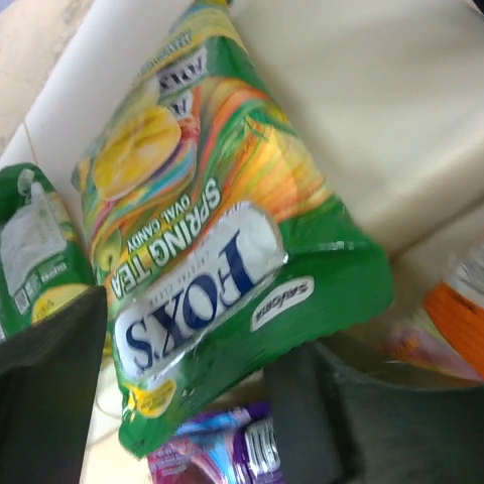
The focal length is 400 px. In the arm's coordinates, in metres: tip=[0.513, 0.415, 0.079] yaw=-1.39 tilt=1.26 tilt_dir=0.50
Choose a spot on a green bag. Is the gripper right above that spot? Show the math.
Green bag: at (197, 232)
Going straight down, the gripper lands at: (180, 295)
Gap right in the picture ≈ 0.016 m
Gap up in the picture ≈ 0.019 m
Picture right, in the arm's axes = (cos(yaw), sin(yaw)) = (cos(-1.39), sin(-1.39)) = (0.180, -0.984)
Picture up, in the arm's axes = (-sin(yaw), cos(yaw)) = (0.984, 0.180)
Move = gap right × picture right + gap up × picture up = 0.016 × (0.180, -0.984) + 0.019 × (0.984, 0.180) = (0.022, -0.012) m
Goal = tip + move = (0.513, 0.415) + (0.022, -0.012) = (0.535, 0.403) m
Length of the move = √(0.022² + (-0.012)²) = 0.025 m
Lined up (within 0.02 m)? 0.025 ≥ 0.02, so no
